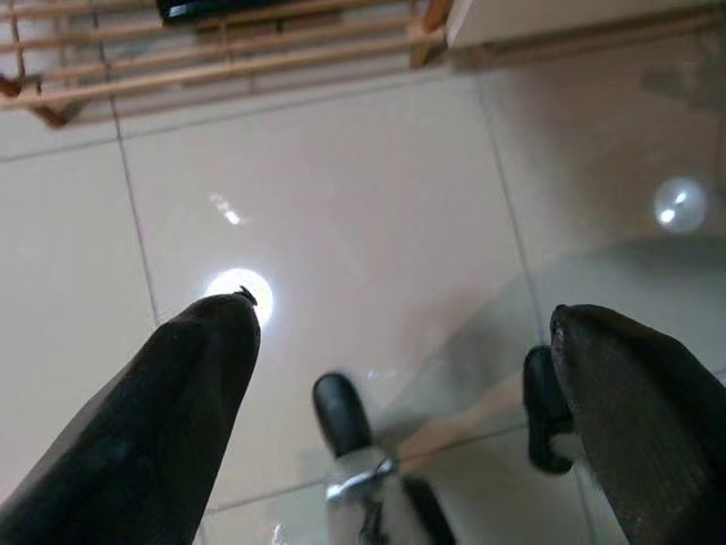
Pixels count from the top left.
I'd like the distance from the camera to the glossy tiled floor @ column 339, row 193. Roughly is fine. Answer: Approximately 70 cm.
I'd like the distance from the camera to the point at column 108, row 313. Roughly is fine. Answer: Approximately 67 cm.
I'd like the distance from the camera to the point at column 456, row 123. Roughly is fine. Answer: Approximately 73 cm.
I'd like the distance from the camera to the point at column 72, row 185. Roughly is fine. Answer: Approximately 67 cm.
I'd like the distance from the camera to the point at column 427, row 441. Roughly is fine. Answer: Approximately 69 cm.
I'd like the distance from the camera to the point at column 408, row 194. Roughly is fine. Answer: Approximately 71 cm.
